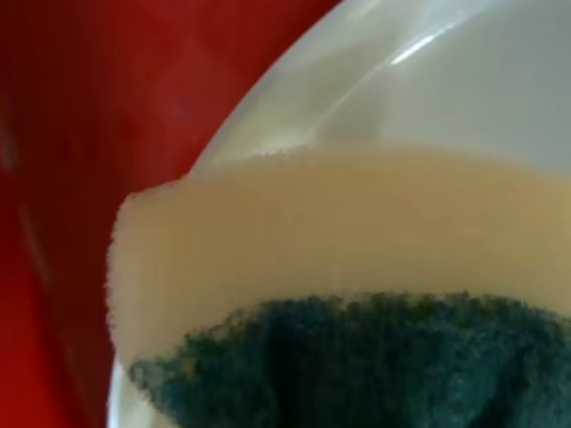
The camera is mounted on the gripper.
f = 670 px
The distance from the camera to pixel column 369, row 100 comes out to 10.4 cm.
Relative to the camera, pixel column 92, row 164 sits at a depth of 11.3 cm.
In this image, the depth of pixel column 427, row 5 is roughly 9.7 cm.
